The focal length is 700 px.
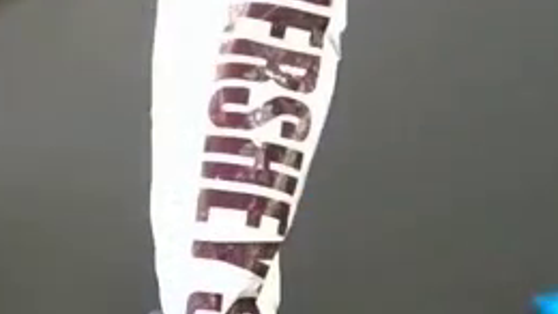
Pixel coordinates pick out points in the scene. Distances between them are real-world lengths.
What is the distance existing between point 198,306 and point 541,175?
22.5 centimetres

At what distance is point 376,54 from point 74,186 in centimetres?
13.4

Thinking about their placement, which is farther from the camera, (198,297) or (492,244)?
(492,244)

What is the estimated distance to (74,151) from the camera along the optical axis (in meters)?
0.263

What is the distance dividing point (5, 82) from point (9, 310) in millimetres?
95

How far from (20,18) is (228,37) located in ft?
0.744

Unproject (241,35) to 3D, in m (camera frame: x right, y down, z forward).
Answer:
(-0.005, -0.015, 0.089)

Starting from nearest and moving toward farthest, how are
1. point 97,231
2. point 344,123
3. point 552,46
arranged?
point 97,231
point 344,123
point 552,46

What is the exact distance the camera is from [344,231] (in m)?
0.263

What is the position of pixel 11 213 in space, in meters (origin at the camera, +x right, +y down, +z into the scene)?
(-0.100, 0.021, 0.247)

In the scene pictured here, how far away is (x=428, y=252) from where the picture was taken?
0.264 metres

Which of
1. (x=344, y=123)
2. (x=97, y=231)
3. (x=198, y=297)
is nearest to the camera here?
(x=198, y=297)

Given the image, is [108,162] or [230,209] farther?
[108,162]

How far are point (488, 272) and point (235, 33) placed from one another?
200 mm

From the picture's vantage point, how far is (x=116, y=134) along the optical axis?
0.880 ft

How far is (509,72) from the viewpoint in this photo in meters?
0.304

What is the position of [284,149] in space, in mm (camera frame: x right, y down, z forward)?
(0, -1, 89)

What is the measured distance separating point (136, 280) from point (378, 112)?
116mm

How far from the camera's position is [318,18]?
3.55 inches

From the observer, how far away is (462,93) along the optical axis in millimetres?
297

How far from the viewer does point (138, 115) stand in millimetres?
274

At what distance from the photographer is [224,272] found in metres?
0.086

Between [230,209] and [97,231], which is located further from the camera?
[97,231]
